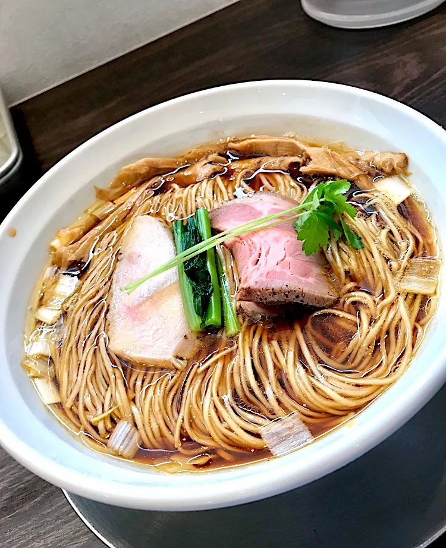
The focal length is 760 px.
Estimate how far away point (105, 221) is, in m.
0.370
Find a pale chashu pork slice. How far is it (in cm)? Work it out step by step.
Location: (150, 302)
Opposite edges: (144, 215), (150, 364)
Span in pixels = sqrt((150 - 144)^2 + (364 - 215)^2) = 149 px
True span: about 6.3 cm
Depth = focal length * true span / span in pixels = 760 * 6.3 / 149 = 32.1 cm
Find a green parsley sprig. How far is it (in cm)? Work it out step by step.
Location: (304, 224)
Opposite edges: (121, 288), (352, 206)
Span in pixels = sqrt((352 - 121)^2 + (288 - 206)^2) = 245 px
True span: about 10.1 cm
Depth = focal length * true span / span in pixels = 760 * 10.1 / 245 = 31.3 cm
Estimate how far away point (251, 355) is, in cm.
30.8
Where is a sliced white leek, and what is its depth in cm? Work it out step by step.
Location: (285, 434)
Opposite edges: (264, 440), (307, 428)
Span in pixels = sqrt((307 - 264)^2 + (440 - 428)^2) = 45 px
True span: about 1.7 cm
Depth = focal length * true span / span in pixels = 760 * 1.7 / 45 = 28.7 cm
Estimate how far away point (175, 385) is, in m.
0.310
